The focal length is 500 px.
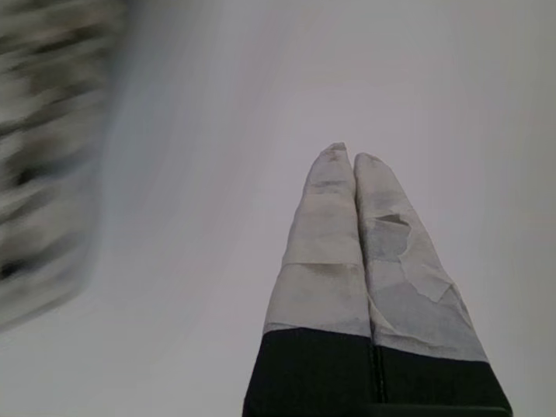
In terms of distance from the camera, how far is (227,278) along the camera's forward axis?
179 mm

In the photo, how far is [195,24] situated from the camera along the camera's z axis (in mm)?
200

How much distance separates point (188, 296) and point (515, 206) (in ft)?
0.402

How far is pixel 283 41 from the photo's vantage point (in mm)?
198

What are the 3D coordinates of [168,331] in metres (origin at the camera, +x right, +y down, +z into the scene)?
(-0.038, 0.043, 0.177)

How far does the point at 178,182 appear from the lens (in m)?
0.188

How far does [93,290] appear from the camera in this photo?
18.1cm

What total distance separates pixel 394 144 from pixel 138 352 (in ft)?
0.388

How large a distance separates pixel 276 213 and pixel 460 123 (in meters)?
0.078

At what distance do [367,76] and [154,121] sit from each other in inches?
3.31

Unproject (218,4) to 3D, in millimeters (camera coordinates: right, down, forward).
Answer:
(-24, -83, 201)

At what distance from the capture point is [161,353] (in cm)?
17.6

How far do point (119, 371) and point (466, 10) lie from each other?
18.9 centimetres

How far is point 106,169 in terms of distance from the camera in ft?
0.624

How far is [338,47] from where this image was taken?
0.644ft

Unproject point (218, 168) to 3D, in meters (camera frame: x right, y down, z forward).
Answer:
(-0.022, -0.015, 0.189)

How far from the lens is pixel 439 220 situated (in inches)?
7.15

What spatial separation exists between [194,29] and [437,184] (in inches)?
4.44
